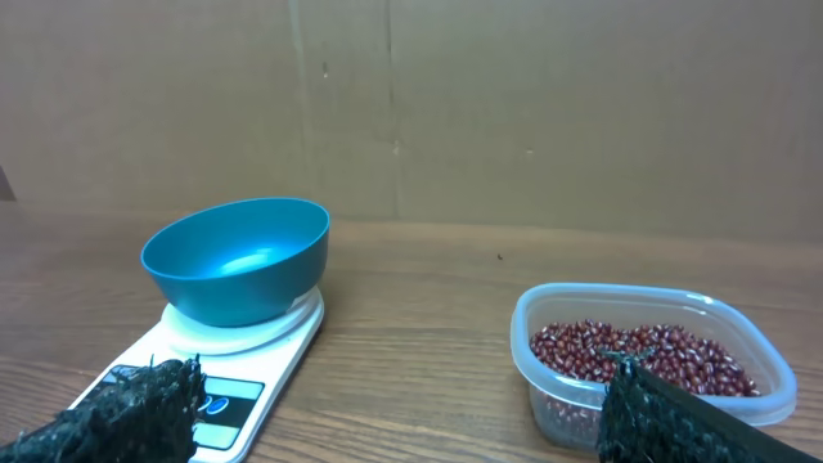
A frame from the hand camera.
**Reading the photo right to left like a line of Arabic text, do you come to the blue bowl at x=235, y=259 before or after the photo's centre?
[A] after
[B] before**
A

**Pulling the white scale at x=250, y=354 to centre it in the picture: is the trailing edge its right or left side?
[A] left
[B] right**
A

